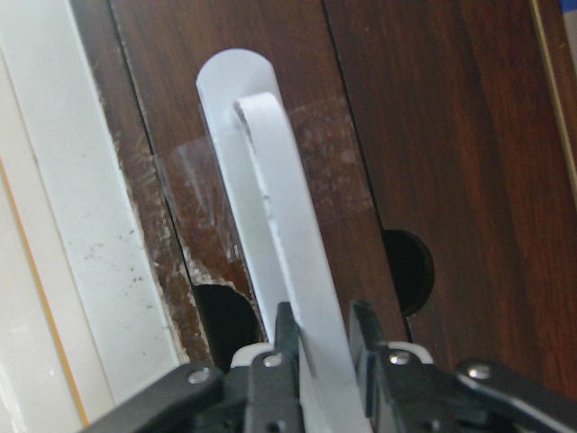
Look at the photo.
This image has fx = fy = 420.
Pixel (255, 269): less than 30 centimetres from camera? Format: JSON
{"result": true}

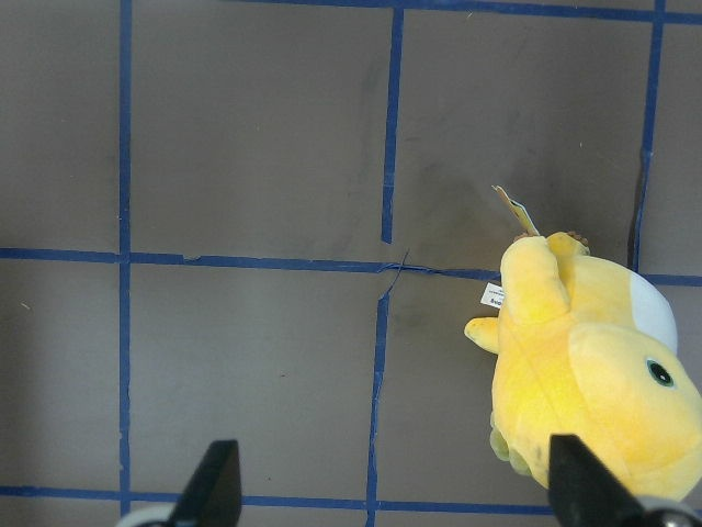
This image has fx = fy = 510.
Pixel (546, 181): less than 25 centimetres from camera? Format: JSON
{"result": false}

